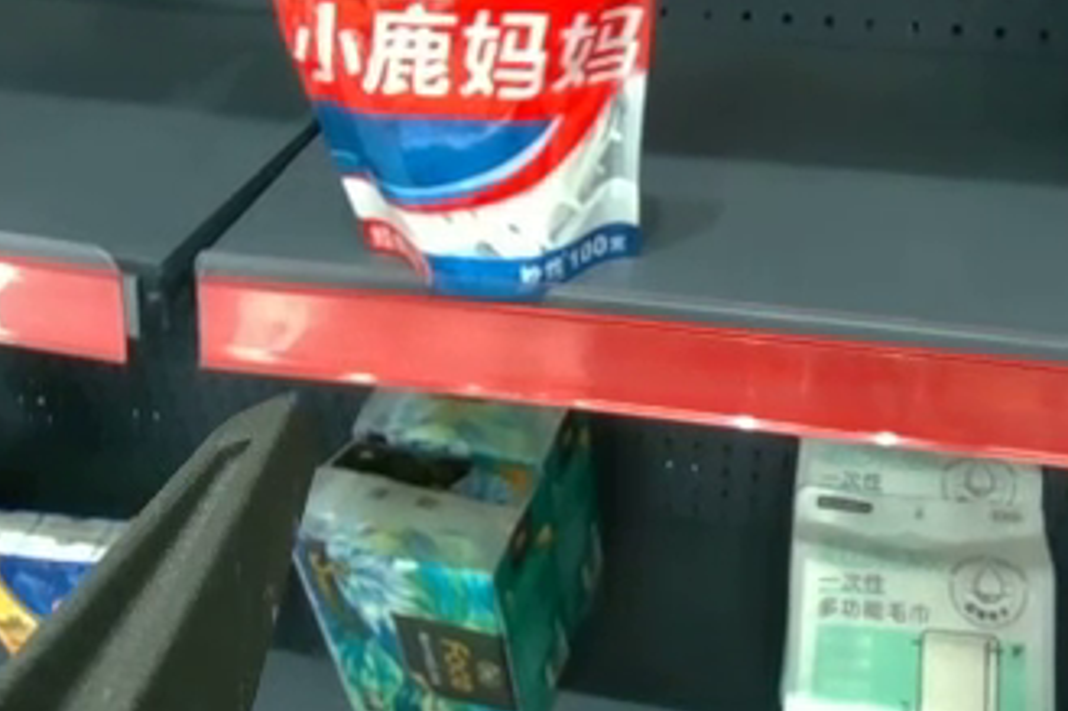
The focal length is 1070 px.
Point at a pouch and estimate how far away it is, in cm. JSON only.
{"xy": [475, 66], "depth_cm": 37.0}
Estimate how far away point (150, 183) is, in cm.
47.2
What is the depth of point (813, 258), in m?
0.439
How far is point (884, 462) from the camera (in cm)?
72.7
